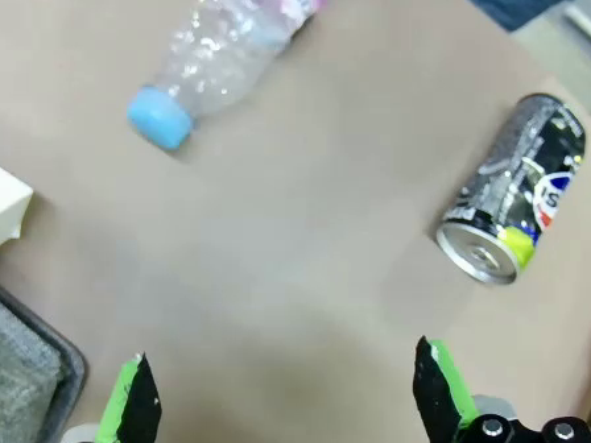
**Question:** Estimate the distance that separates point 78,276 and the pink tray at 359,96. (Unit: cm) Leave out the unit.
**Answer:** not found

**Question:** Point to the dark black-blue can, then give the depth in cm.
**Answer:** 508,194, 24.0 centimeters

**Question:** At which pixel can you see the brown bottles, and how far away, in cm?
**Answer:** no brown bottles in this image

